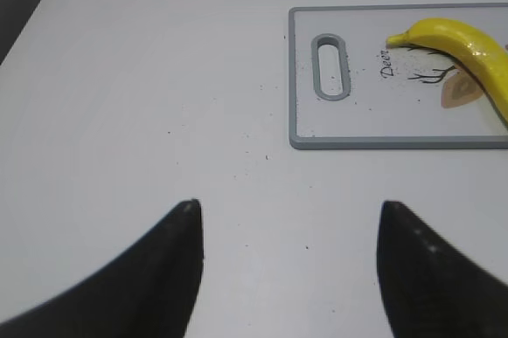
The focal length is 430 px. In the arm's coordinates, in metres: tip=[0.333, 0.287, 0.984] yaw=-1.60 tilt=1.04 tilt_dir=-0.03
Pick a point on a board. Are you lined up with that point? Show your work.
Board: at (351, 120)
Going straight down, the gripper lands: below the picture
Error right in the picture: about 0.068 m
Error up in the picture: about 0.223 m
Picture right, in the arm's axes = (cos(yaw), sin(yaw)) = (cos(-1.60), sin(-1.60)) = (-0.029, -1.000)
Picture up, in the arm's axes = (-sin(yaw), cos(yaw)) = (1.000, -0.029)
Move = error right * picture right + error up * picture up = 0.068 * (-0.029, -1.000) + 0.223 * (1.000, -0.029) = (0.221, -0.074) m
New position = tip + move = (0.333, 0.287) + (0.221, -0.074) = (0.554, 0.213) m
Distance to move = sqrt(0.221^2 + (-0.074)^2) = 0.233 m
Lined up (within 0.02 m)? 0.233 >= 0.02, so no
